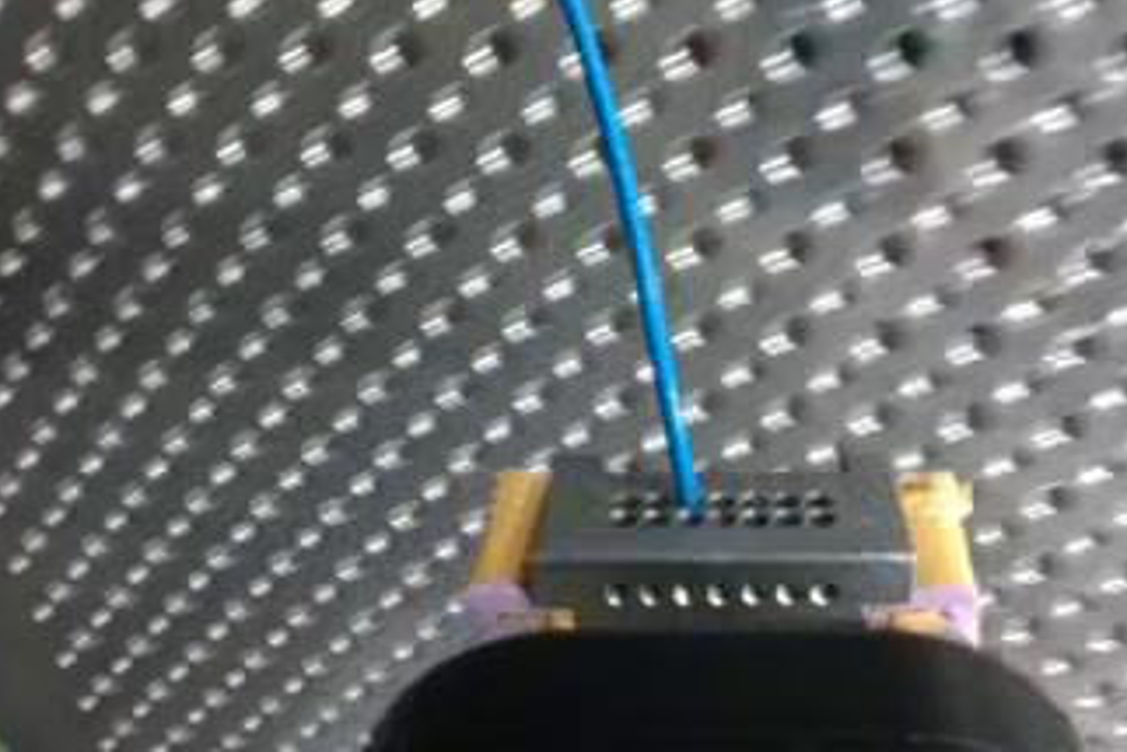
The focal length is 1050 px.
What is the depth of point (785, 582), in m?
0.111
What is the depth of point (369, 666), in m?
0.313
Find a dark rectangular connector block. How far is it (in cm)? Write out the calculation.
Pixel: (792, 554)
Opposite edges: (538, 542), (912, 551)
Apparent span = sqrt((912 - 538)**2 + (551 - 542)**2) = 374 px
Actual span ~ 4.0 cm
Distance from the camera = focal length * actual span / apparent span = 1050 * 4.0 / 374 = 11.2 cm
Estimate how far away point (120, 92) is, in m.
0.228
